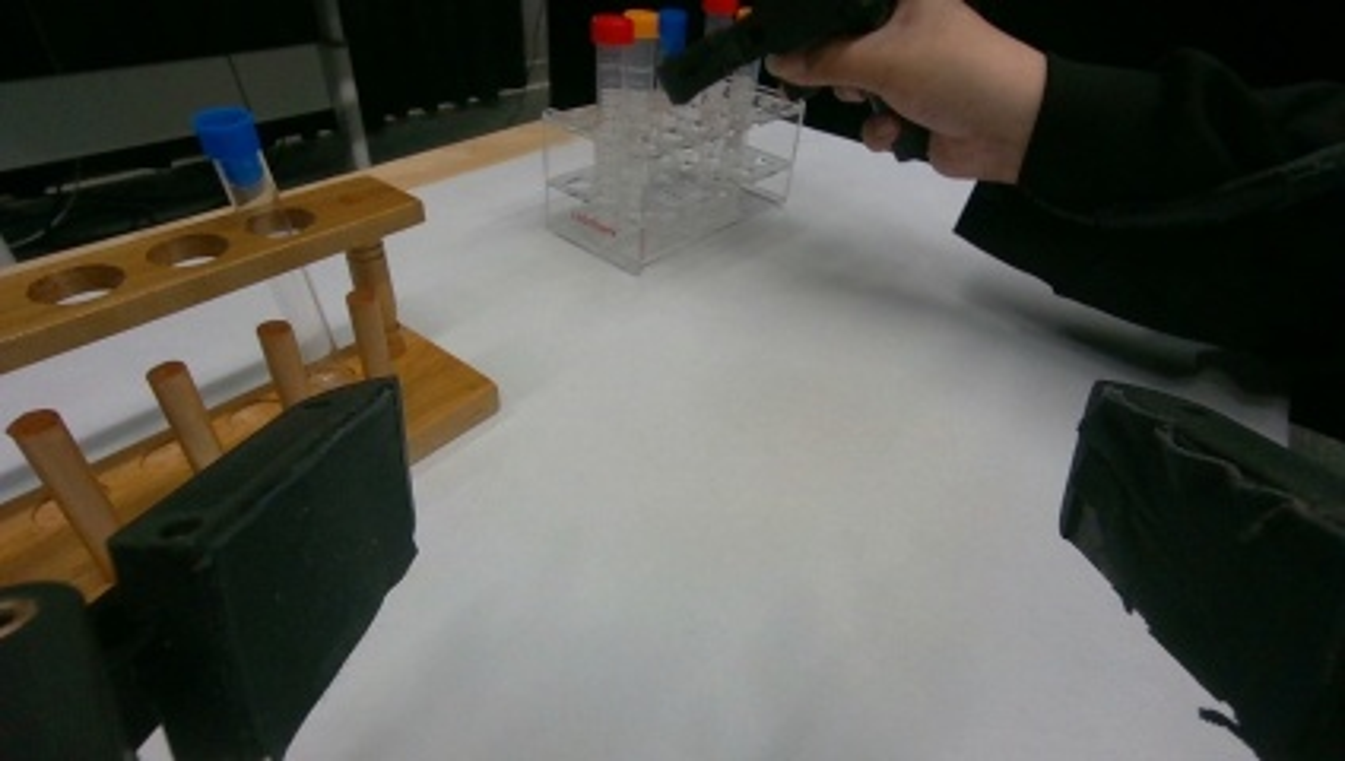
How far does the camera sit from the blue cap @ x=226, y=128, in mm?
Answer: 205 millimeters
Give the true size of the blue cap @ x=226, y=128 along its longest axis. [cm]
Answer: 2.3 centimeters
